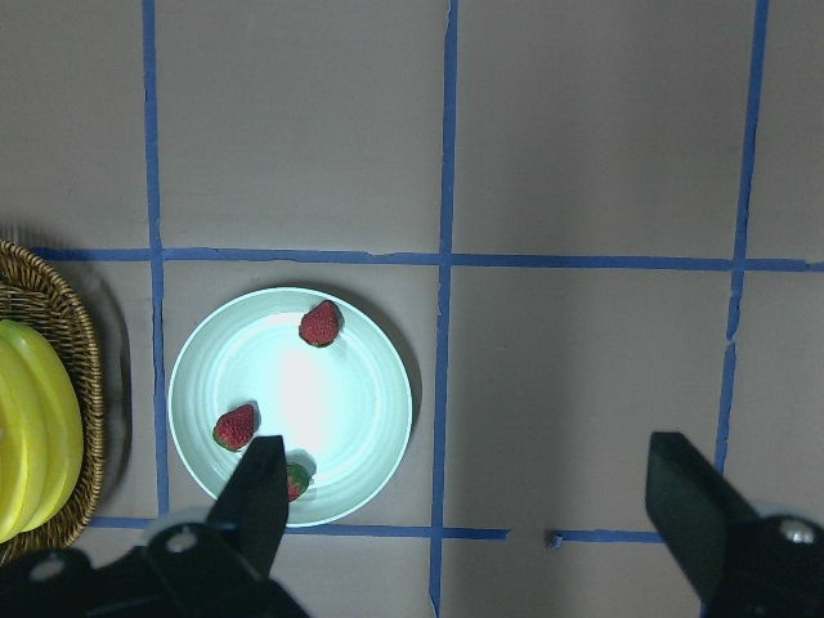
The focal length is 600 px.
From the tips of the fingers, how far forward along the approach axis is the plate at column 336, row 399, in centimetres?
roughly 32.5 cm
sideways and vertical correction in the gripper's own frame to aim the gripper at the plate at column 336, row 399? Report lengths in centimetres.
9.0 cm to the left, then 10.8 cm down
